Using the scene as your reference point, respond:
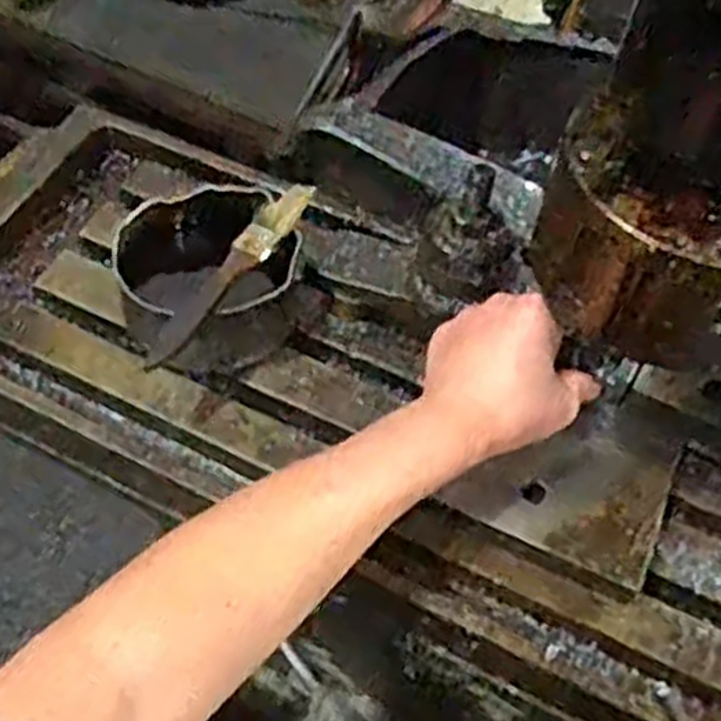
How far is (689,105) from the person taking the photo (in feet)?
1.284

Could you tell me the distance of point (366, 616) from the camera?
653mm

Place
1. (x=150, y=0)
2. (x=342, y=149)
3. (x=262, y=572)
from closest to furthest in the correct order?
(x=262, y=572)
(x=342, y=149)
(x=150, y=0)

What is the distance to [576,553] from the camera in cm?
50.8

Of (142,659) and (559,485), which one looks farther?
(559,485)

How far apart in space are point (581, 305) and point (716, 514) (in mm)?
184

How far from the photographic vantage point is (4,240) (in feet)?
2.063

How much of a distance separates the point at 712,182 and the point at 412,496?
0.181 m

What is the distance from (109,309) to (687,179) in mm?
349

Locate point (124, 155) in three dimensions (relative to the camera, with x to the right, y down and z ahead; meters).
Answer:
(-0.179, -0.156, 0.709)

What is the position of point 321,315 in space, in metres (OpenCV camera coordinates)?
(-0.025, -0.029, 0.598)

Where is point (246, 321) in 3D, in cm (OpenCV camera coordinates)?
(-6.8, -2.3, 56.2)

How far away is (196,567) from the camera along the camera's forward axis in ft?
1.179

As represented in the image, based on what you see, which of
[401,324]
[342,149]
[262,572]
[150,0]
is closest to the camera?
[262,572]

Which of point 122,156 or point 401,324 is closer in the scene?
point 401,324

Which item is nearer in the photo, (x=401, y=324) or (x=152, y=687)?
(x=152, y=687)

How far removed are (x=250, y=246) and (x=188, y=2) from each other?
3.306 feet

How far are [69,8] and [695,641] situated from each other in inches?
54.81

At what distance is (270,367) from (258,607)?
220mm

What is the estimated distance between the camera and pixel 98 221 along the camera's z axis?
2.075 ft

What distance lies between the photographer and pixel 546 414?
0.486m

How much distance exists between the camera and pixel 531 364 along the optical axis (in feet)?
1.591

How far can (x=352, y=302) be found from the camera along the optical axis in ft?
1.976
